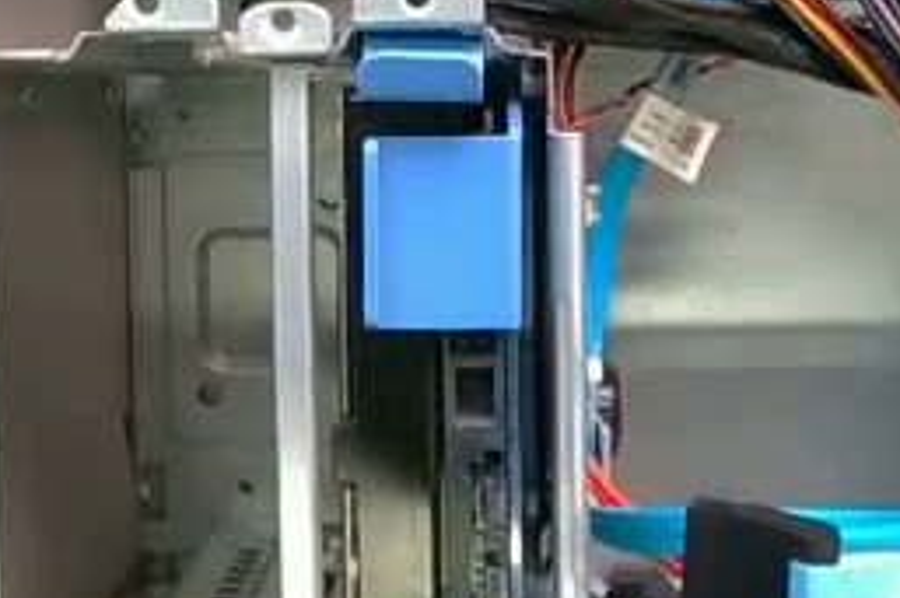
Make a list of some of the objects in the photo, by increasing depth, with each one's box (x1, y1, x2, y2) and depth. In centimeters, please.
blue plastic latch: [354, 31, 487, 105], 18.1 cm
blue plastic latch: [361, 119, 525, 332], 18.8 cm

